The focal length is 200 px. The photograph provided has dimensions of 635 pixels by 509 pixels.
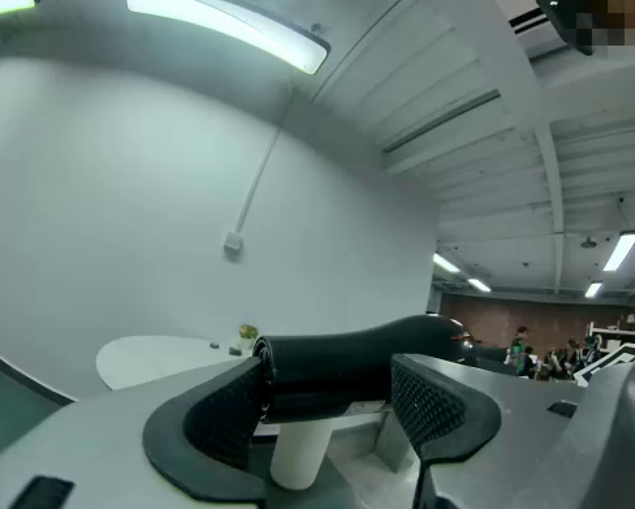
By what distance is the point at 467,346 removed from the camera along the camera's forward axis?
114mm

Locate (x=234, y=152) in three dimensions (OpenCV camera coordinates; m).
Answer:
(-0.487, -0.602, 1.049)

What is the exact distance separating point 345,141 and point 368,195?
46.8 cm

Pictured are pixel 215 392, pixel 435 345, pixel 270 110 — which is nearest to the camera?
pixel 215 392

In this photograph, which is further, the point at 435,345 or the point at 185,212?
the point at 185,212

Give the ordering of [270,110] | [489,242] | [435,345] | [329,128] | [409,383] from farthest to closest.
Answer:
1. [489,242]
2. [329,128]
3. [270,110]
4. [435,345]
5. [409,383]

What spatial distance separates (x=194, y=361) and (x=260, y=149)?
1199mm

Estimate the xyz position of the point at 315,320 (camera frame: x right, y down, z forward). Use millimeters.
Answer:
(-14, 453, 1292)

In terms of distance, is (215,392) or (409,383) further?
(409,383)

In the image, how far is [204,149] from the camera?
3.178 feet

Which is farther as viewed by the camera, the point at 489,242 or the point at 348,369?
the point at 489,242

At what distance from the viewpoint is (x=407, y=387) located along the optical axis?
3.35 inches

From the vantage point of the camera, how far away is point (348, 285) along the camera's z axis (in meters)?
1.414

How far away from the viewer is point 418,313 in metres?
1.836

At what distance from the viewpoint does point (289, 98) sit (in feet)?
3.925

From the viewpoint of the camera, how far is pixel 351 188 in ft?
4.699

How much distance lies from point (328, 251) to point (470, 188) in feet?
5.143

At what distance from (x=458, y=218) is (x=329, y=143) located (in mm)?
1890

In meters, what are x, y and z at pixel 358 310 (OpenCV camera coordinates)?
(0.317, 0.433, 1.460)

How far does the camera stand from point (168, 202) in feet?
2.923

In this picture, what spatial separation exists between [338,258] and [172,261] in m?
1.031

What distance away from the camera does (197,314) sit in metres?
0.955

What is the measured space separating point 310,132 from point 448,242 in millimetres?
2783
